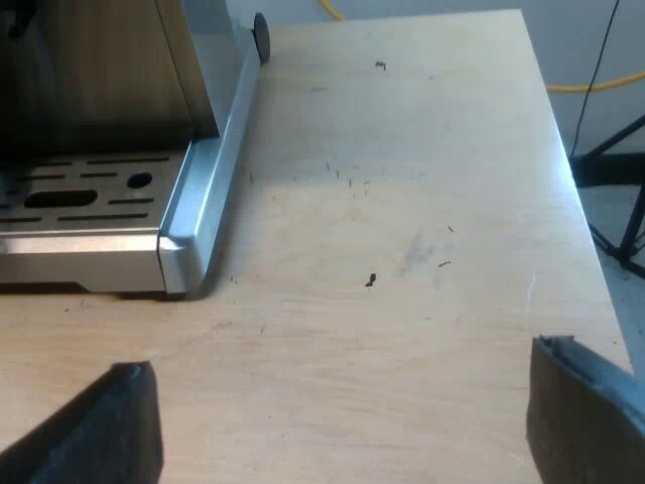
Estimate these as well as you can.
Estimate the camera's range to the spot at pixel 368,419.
Depth: 374 mm.
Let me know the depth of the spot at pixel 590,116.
It's 1205 mm away.
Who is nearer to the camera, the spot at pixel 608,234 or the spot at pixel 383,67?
That's the spot at pixel 383,67.
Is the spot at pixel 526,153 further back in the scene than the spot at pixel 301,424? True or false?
True.
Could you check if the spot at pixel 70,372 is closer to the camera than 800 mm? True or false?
True.
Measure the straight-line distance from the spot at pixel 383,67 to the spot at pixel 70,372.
About 426 mm apart.
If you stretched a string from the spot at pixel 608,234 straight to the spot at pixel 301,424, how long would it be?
It's about 1263 mm.
